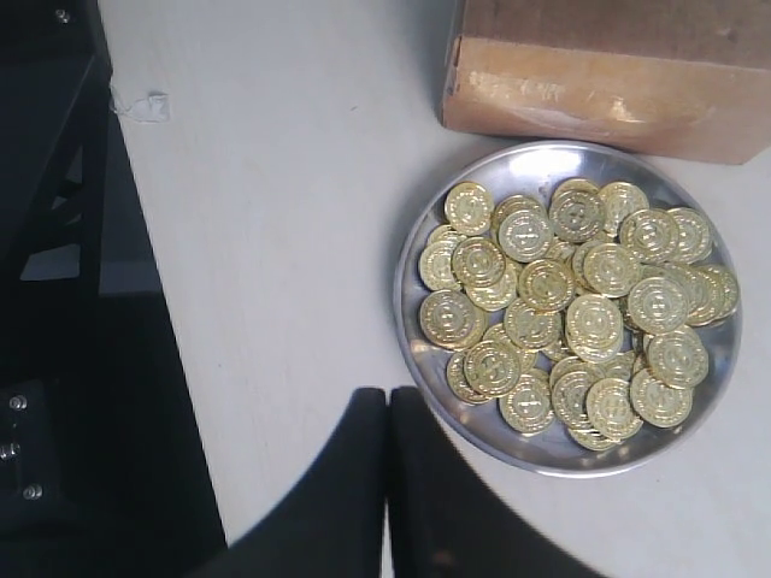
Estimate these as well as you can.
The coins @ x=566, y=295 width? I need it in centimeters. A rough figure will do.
3 centimeters
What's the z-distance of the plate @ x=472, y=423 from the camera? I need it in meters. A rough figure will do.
0.35 meters
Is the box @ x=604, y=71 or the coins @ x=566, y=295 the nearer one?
the box
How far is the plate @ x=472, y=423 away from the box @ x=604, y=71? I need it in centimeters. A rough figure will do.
21 centimeters
